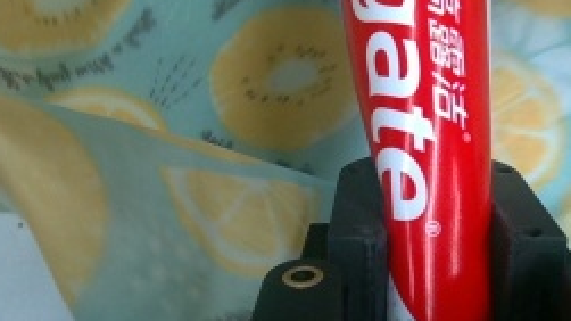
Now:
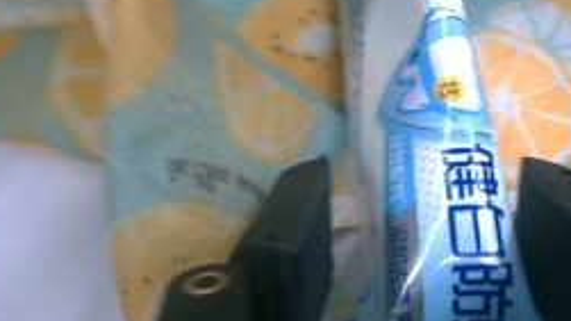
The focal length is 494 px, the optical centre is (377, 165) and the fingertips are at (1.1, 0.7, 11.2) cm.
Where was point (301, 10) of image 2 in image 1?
[270, 46]
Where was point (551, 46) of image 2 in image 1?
[522, 55]
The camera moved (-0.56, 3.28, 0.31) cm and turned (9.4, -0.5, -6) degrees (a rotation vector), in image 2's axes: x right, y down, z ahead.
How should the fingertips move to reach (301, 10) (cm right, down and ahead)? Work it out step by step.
In image 1: (270, 46)
Lens distortion: small
With the camera's turn undone = (270, 46) rotated by (-9.4, 0.5, 6) degrees = (286, 119)
Shift in y = 119 − 10 = 109 px
Pixels from centre = 119 − 165 = -46 px
Depth = (focal length × move down − pixels from centre × move ahead) ÷ shift = (494 × 3.28 − (-46) × 0.31) ÷ 109 = (1620.32 − (-14.26)) ÷ 109 = 1634.58 ÷ 109 = 15.0 cm
Right of the camera = (x − centre x) × depth ÷ focal length = (301 − 377) × 15.0 ÷ 494 = -2.3 cm
Down from the camera = (y − centre y) × depth ÷ focal length = (10 − 165) × 15.0 ÷ 494 = -4.7 cm
Offset = (right, down, depth) − fingertips = (-2.3, -4.7, 15.0) − (1.1, 0.7, 11.2) = (-3.4, -5.4, 3.8) cm
Between the fingers? no
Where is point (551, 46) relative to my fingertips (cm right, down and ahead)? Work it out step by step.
In image 1: (522, 55)
Lens distortion: small
With the camera's turn undone = (522, 55) rotated by (-9.4, 0.5, 6) degrees = (530, 153)
Shift in y = 153 − 46 = 107 px
Pixels from centre = 153 − 165 = -12 px
Depth = (focal length × move down − pixels from centre × move ahead) ÷ shift = (494 × 3.28 − (-12) × 0.31) ÷ 107 = (1620.32 − (-3.72)) ÷ 107 = 1624.04 ÷ 107 = 15.2 cm
Right of the camera = (x − centre x) × depth ÷ focal length = (551 − 377) × 15.2 ÷ 494 = 5.4 cm
Down from the camera = (y − centre y) × depth ÷ focal length = (46 − 165) × 15.2 ÷ 494 = -3.7 cm
Offset = (right, down, depth) − fingertips = (5.4, -3.7, 15.2) − (1.1, 0.7, 11.2) = (4.3, -4.4, 4.0) cm
Between the fingers? no
